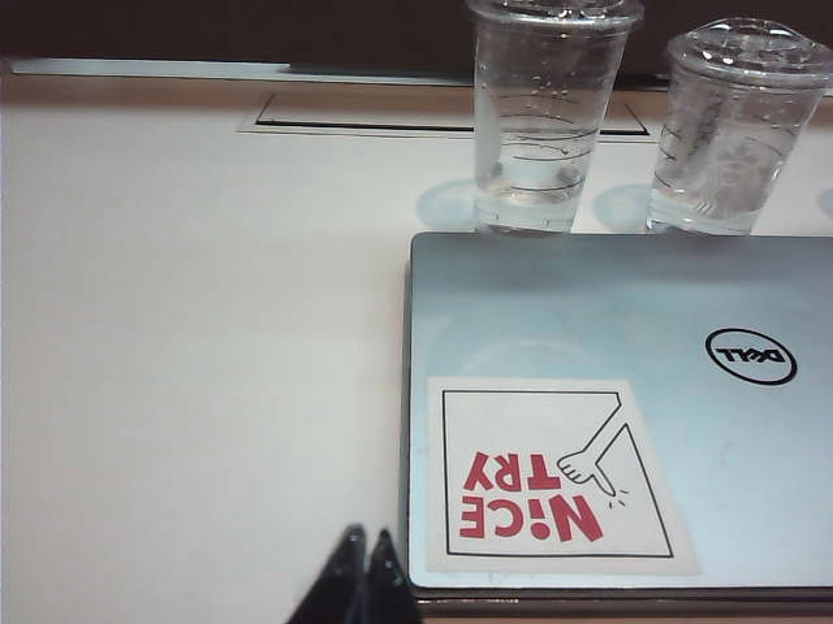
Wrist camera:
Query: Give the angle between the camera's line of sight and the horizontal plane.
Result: Approximately 37°.
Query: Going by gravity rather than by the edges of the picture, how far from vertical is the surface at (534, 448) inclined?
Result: Approximately 89°.
